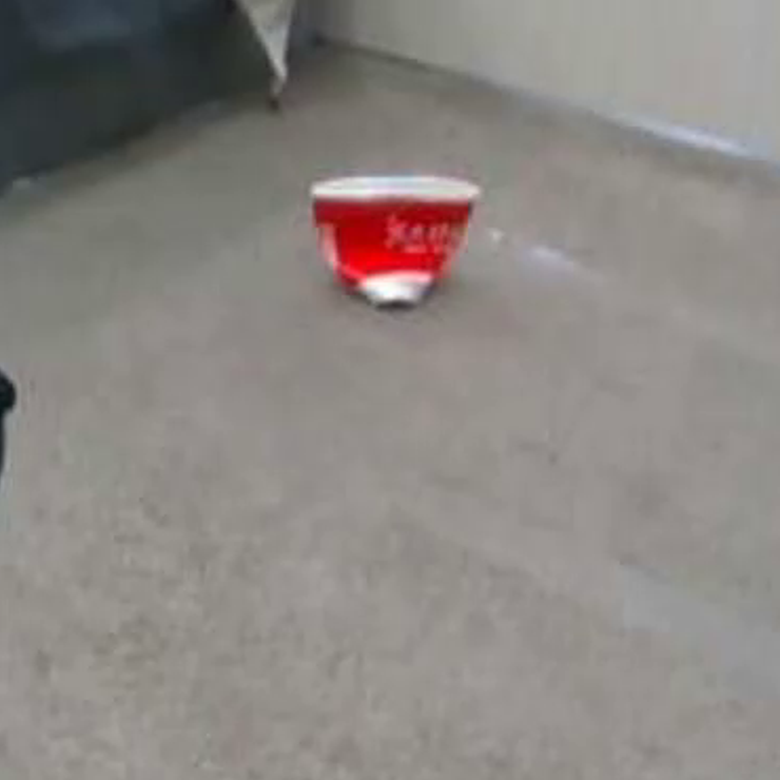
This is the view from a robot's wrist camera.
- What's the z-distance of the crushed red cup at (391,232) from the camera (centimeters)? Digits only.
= 93.9
